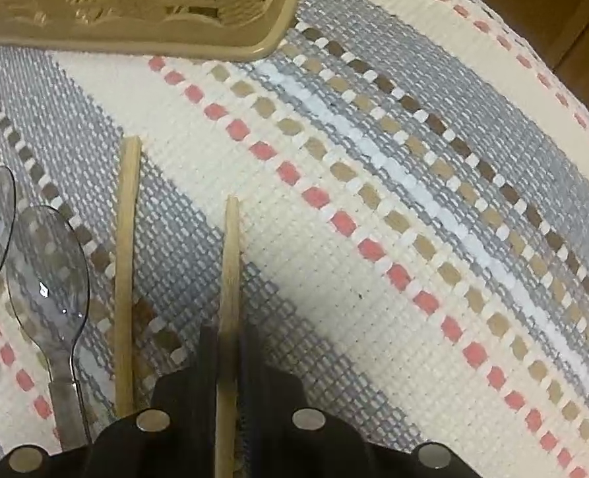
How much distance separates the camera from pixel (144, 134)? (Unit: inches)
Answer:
roughly 5.7 inches
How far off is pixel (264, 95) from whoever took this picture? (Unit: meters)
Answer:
roughly 0.150 meters
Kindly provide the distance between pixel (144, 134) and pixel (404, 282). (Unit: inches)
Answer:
roughly 4.3 inches
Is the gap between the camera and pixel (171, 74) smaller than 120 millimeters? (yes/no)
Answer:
no
